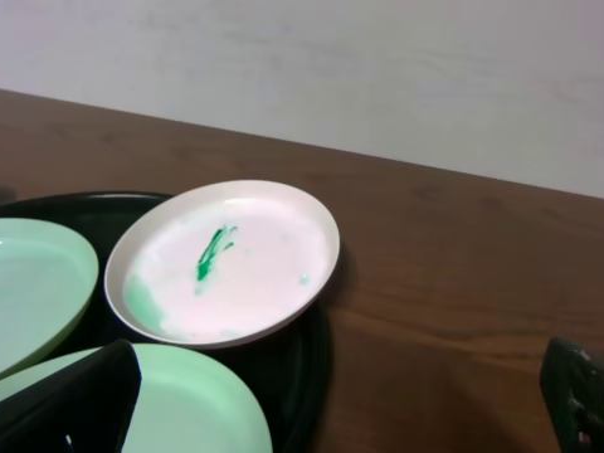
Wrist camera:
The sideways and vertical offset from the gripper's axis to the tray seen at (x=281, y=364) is 3.6 cm to the left and 13.1 cm down.
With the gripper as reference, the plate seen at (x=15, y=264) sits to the left.
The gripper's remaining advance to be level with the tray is 14.1 cm.
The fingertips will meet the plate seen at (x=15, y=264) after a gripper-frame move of 26.0 cm to the left, 9.6 cm down and 21.3 cm forward.
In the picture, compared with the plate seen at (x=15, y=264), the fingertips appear lower.
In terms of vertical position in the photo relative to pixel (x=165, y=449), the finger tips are further up.
